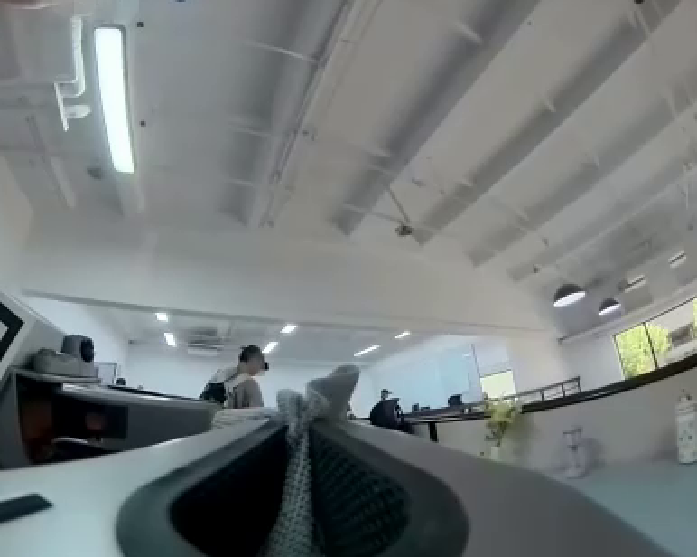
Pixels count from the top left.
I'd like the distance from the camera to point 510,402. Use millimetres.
988 millimetres.
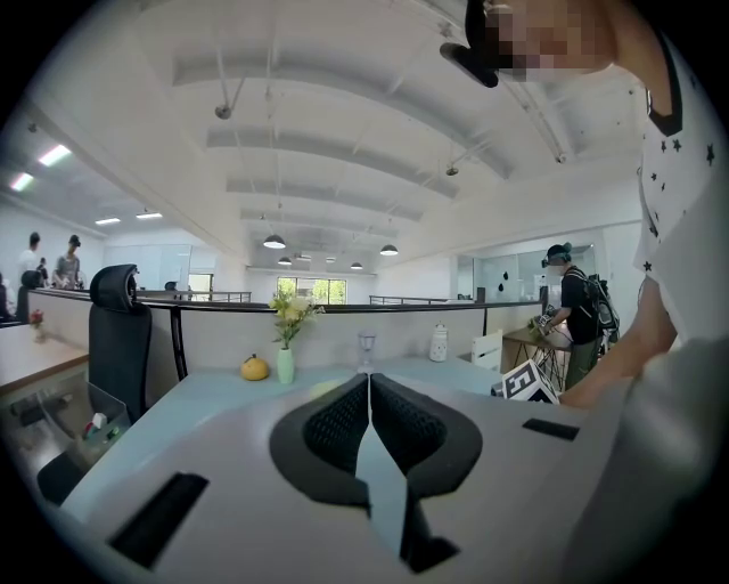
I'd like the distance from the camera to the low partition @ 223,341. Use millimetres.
550 millimetres.
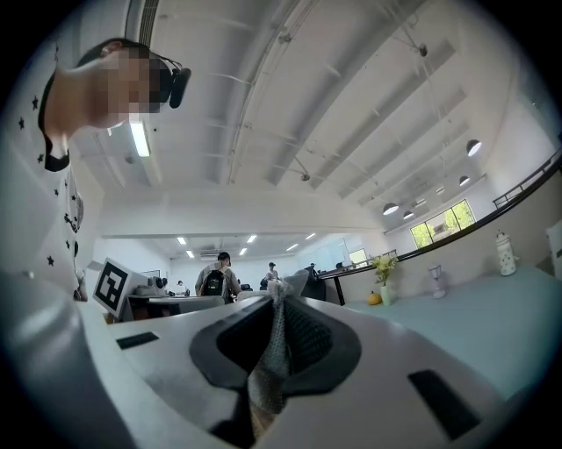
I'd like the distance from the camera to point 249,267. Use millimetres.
5144 millimetres.
